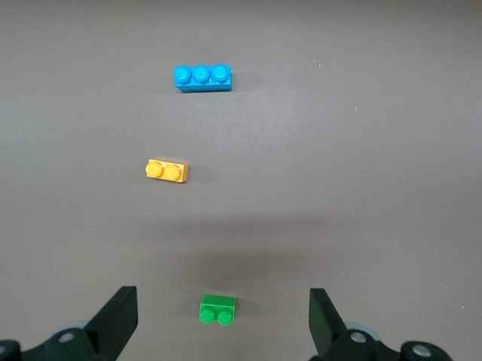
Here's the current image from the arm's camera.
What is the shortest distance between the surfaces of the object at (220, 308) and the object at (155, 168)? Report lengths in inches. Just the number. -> 8.6
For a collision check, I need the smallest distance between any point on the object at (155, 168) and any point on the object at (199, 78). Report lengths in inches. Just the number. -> 4.9
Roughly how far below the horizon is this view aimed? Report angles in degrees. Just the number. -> 85
